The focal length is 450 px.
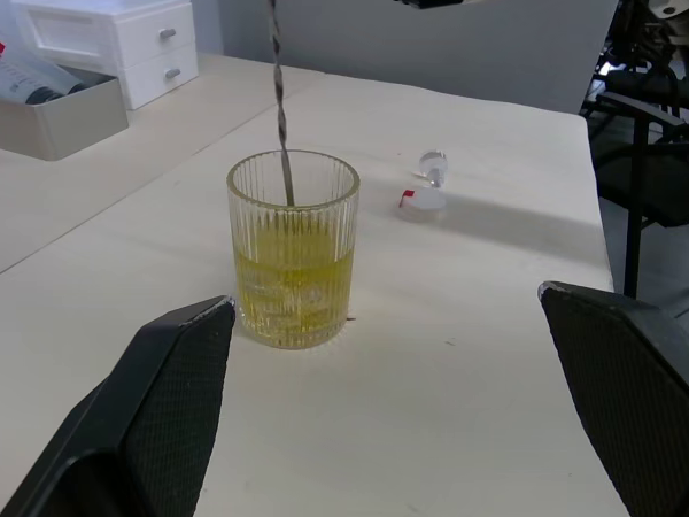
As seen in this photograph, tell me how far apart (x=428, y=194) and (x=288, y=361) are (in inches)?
8.54

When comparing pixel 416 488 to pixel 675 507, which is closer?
pixel 675 507

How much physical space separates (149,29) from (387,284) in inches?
18.07

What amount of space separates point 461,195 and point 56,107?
1.266ft

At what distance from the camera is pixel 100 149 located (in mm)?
458

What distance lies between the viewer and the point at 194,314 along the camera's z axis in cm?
8.4

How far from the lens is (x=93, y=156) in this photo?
17.54 inches

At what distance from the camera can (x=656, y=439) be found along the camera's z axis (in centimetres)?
6.5

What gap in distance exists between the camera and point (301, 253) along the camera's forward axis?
0.23 metres

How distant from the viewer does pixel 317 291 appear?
244mm

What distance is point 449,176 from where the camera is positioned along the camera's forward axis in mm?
459

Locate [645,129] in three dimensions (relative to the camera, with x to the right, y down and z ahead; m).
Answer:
(0.730, -0.313, 1.093)

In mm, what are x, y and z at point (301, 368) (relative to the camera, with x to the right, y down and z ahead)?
(-24, 61, 253)

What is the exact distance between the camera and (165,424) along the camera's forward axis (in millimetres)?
65

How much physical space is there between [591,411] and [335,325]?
7.68 inches

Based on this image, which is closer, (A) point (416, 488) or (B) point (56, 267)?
(A) point (416, 488)

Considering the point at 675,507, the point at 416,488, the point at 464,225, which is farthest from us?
the point at 464,225
